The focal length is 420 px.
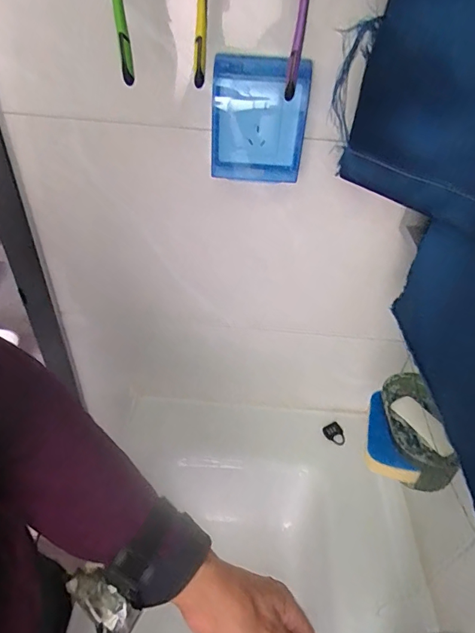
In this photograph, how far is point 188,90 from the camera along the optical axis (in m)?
0.450

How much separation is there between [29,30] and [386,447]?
62.5cm

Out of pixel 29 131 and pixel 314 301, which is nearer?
pixel 29 131

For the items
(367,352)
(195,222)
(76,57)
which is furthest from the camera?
(367,352)

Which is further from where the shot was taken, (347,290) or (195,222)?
(347,290)

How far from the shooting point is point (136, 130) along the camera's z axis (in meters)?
0.491

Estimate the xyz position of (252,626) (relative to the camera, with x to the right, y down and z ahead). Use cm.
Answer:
(1.3, 27.4, 36.8)

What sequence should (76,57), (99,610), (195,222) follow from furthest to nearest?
(195,222) → (76,57) → (99,610)

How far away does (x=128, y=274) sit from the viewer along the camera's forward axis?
0.638m

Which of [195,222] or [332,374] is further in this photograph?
[332,374]

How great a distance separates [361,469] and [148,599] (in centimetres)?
45.4

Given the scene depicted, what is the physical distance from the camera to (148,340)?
2.364 ft

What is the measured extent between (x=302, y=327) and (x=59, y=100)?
45.7 centimetres

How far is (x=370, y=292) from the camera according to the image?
2.043 feet

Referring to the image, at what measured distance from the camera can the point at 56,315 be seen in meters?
0.687

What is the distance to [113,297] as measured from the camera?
2.190ft

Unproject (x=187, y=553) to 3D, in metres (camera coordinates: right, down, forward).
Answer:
(-0.045, 0.214, 0.376)

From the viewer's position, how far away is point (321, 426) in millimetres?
778

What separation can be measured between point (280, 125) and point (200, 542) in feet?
1.431

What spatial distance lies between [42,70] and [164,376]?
48.9 centimetres

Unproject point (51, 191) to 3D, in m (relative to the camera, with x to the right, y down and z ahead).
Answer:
(-0.249, -0.167, 0.556)

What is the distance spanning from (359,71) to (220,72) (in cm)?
14.8

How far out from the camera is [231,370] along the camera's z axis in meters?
0.753
